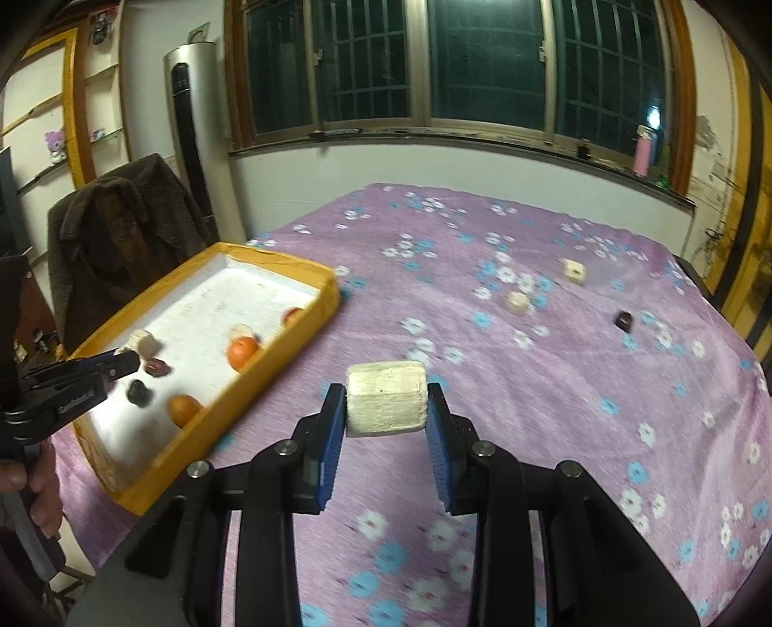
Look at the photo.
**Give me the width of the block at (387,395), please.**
2.9 cm

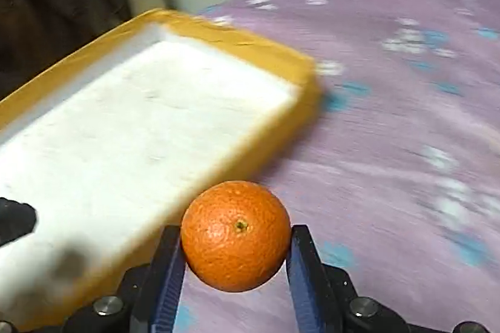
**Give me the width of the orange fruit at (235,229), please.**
3.3 cm

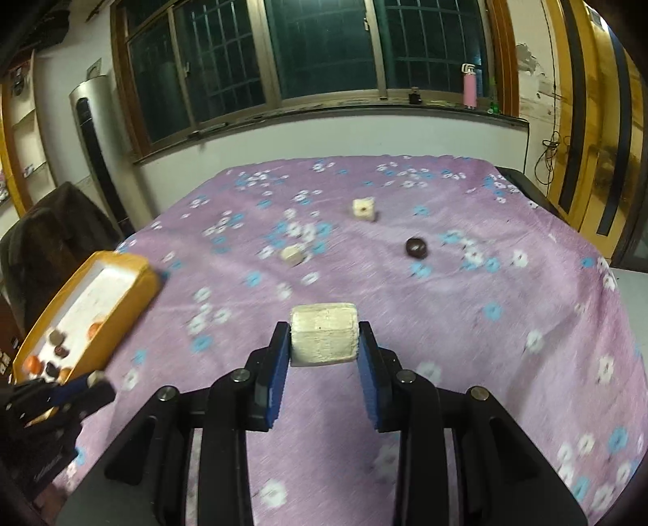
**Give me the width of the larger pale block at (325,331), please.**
3.0 cm

